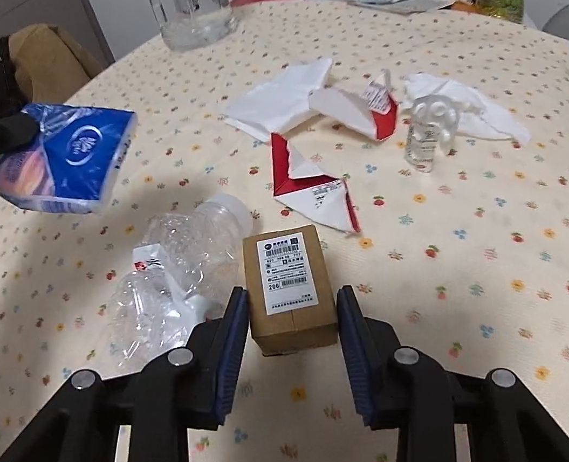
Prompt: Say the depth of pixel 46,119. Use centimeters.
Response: Around 13.5cm.

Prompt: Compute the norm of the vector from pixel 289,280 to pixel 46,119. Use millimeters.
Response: 149mm

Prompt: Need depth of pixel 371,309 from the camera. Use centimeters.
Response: It's roughly 15.6cm from the lens.

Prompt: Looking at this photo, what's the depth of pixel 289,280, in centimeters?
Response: Pixel 289,280 sits about 12.3cm away.

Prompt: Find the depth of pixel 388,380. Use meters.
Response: It's 0.074m away.

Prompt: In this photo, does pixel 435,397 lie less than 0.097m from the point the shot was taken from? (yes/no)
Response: Yes.

